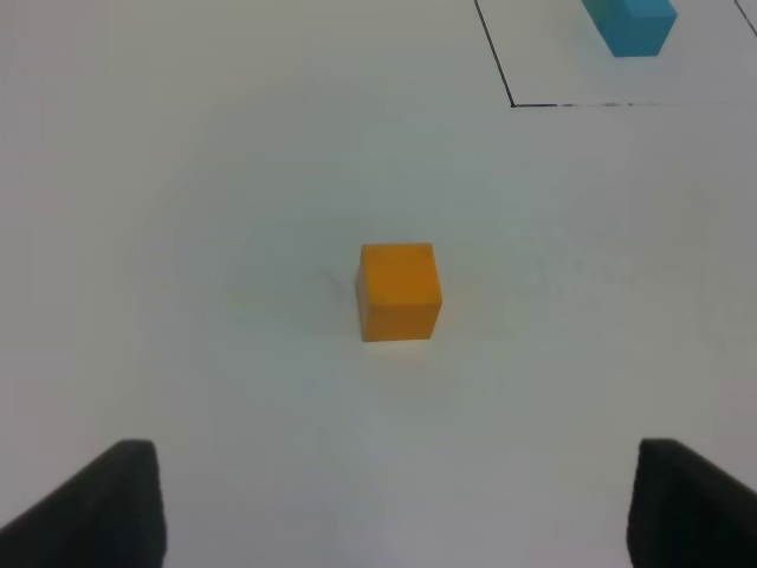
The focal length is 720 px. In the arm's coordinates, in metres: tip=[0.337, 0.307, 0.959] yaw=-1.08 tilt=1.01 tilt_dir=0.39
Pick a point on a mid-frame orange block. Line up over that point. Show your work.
Mid-frame orange block: pixel (400, 290)
Where the gripper would land: below the picture
Error right in the picture: about 0.034 m
Error up in the picture: about 0.159 m
Picture right, in the arm's axes = (cos(yaw), sin(yaw)) = (cos(-1.08), sin(-1.08)) = (0.471, -0.882)
Picture up, in the arm's axes = (-sin(yaw), cos(yaw)) = (0.882, 0.471)
Move = error right * picture right + error up * picture up = 0.034 * (0.471, -0.882) + 0.159 * (0.882, 0.471) = (0.156, 0.045) m
Target = tip + move = (0.337, 0.307) + (0.156, 0.045) = (0.493, 0.352) m
Distance to move = sqrt(0.156^2 + 0.045^2) = 0.162 m
Lined up before moving (within 0.02 m)? 0.162 >= 0.02, so no
